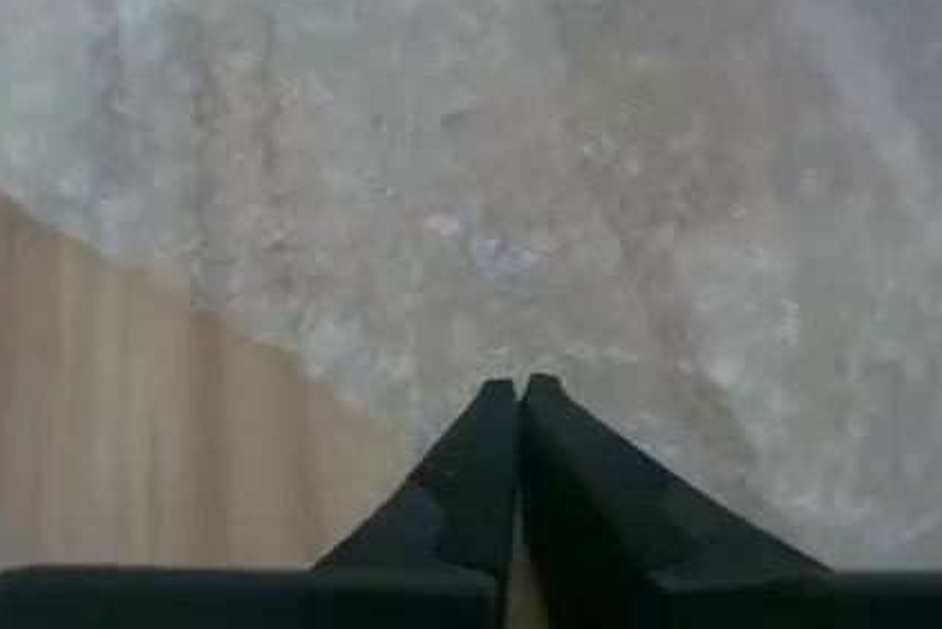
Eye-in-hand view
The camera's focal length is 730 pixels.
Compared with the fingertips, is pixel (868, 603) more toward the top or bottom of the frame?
bottom
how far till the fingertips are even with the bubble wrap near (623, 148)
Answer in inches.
0.9 in
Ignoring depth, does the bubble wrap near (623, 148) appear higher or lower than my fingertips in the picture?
higher
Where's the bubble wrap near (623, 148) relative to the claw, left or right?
right
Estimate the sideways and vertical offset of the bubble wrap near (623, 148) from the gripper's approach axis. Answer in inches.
right 0.7 in; up 1.4 in
